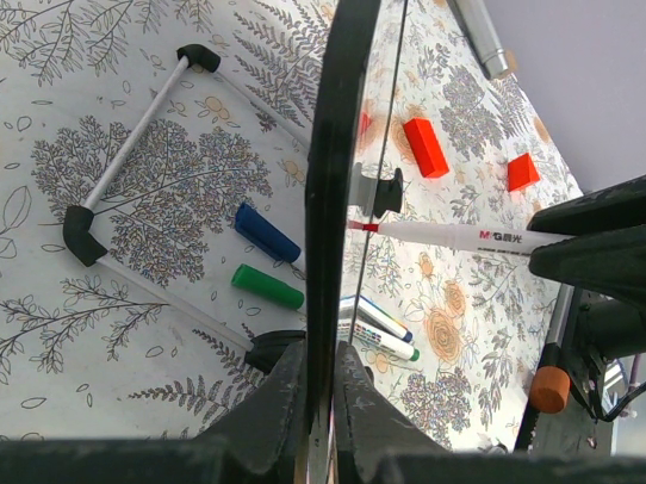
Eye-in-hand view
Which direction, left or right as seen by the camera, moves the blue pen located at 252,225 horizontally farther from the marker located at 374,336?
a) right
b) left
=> b
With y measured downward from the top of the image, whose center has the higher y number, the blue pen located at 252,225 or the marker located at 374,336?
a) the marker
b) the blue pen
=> a
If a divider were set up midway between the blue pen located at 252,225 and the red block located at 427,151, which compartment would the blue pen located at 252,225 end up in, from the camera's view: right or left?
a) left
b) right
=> a
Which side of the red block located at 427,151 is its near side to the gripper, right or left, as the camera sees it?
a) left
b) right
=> a
